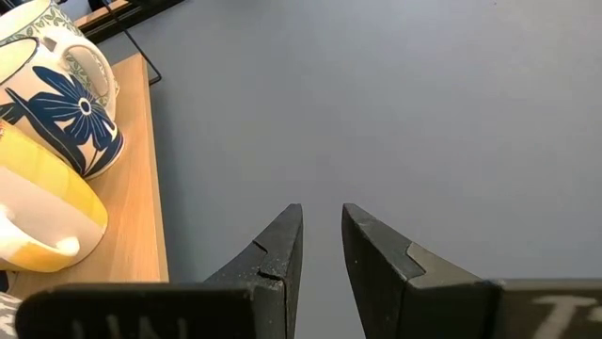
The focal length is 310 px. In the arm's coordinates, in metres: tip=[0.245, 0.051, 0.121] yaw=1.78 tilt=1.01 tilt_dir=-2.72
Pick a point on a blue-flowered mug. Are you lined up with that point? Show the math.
Blue-flowered mug: at (49, 104)
Where the gripper would land if lowered straight down: (375, 304)
Error right in the image ≈ -0.213 m
Error up in the image ≈ 0.127 m
Image right, in the arm's axes = (cos(yaw), sin(yaw)) = (cos(1.78), sin(1.78)) = (-0.208, 0.978)
Image up, in the arm's axes = (-sin(yaw), cos(yaw)) = (-0.978, -0.208)
Move = error right × image right + error up × image up = -0.213 × (-0.208, 0.978) + 0.127 × (-0.978, -0.208) = (-0.080, -0.235) m
Goal = tip + move = (0.245, 0.051) + (-0.080, -0.235) = (0.165, -0.184) m
Length of the move = √((-0.080)² + (-0.235)²) = 0.248 m
Lined up (within 0.02 m)? 0.248 ≥ 0.02, so no
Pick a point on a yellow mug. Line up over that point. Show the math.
Yellow mug: at (53, 211)
Where the gripper would land if lowered straight down: (375, 304)
Error right in the image ≈ -0.200 m
Error up in the image ≈ 0.050 m
Image right, in the arm's axes = (cos(yaw), sin(yaw)) = (cos(1.78), sin(1.78)) = (-0.208, 0.978)
Image up, in the arm's axes = (-sin(yaw), cos(yaw)) = (-0.978, -0.208)
Move = error right × image right + error up × image up = -0.200 × (-0.208, 0.978) + 0.050 × (-0.978, -0.208) = (-0.007, -0.206) m
Goal = tip + move = (0.245, 0.051) + (-0.007, -0.206) = (0.238, -0.155) m
Length of the move = √((-0.007)² + (-0.206)²) = 0.206 m
Lined up already (within 0.02 m)? 0.206 ≥ 0.02, so no
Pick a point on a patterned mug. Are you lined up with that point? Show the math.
Patterned mug: at (39, 15)
Where the gripper would land if lowered straight down: (375, 304)
Error right in the image ≈ -0.219 m
Error up in the image ≈ 0.194 m
Image right, in the arm's axes = (cos(yaw), sin(yaw)) = (cos(1.78), sin(1.78)) = (-0.208, 0.978)
Image up, in the arm's axes = (-sin(yaw), cos(yaw)) = (-0.978, -0.208)
Move = error right × image right + error up × image up = -0.219 × (-0.208, 0.978) + 0.194 × (-0.978, -0.208) = (-0.144, -0.255) m
Goal = tip + move = (0.245, 0.051) + (-0.144, -0.255) = (0.101, -0.204) m
Length of the move = √((-0.144)² + (-0.255)²) = 0.293 m
Lined up (within 0.02 m)? 0.293 ≥ 0.02, so no
